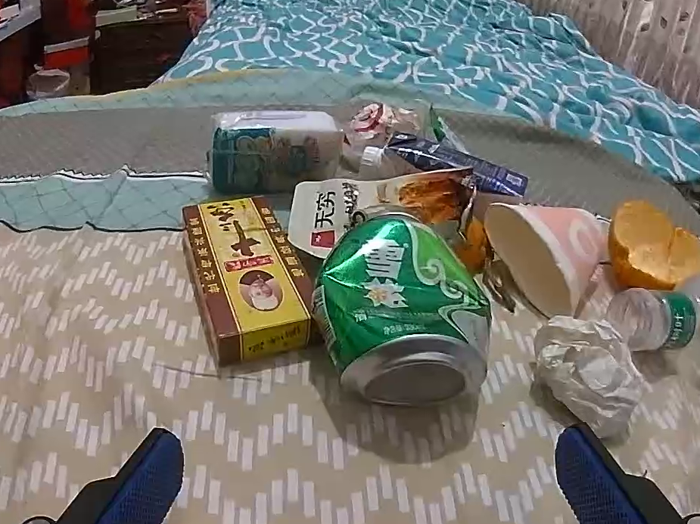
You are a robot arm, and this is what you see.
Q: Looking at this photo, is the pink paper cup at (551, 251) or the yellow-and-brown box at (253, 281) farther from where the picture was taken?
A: the pink paper cup
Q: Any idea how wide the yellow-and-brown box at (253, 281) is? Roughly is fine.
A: ~6 cm
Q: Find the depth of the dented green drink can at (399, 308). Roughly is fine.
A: ~21 cm
